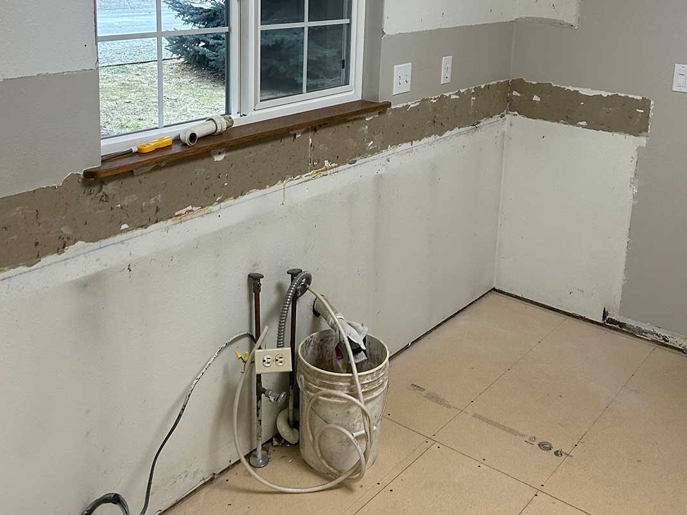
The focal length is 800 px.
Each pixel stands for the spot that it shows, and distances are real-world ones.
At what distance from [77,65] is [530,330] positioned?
102 inches

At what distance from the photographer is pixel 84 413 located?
2156mm

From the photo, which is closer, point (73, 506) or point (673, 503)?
point (73, 506)

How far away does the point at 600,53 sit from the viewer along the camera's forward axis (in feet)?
11.7

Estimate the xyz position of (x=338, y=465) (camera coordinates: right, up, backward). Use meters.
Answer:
(-0.02, -0.70, -2.70)

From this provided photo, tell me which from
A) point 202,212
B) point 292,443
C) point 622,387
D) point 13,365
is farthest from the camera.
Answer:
point 622,387

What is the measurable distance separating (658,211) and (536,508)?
1.61 meters

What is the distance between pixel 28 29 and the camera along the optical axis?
181cm

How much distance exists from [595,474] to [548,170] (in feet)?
5.30

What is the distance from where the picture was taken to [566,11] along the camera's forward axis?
3623 mm

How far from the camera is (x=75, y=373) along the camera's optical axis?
6.88ft

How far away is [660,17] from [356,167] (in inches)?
59.5

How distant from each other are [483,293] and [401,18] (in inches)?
65.5

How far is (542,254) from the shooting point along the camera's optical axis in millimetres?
4016

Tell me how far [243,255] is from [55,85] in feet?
2.78

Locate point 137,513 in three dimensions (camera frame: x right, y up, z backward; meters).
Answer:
(-0.62, -0.77, -2.41)

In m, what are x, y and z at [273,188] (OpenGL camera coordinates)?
(-0.23, 0.23, -2.59)

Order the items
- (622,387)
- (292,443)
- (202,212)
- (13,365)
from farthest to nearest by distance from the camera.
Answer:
(622,387) > (292,443) > (202,212) > (13,365)

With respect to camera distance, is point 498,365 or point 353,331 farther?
point 498,365

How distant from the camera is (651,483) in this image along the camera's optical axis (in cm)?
275

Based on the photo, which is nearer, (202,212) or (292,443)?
(202,212)

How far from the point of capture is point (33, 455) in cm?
206

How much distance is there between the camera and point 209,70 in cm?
244
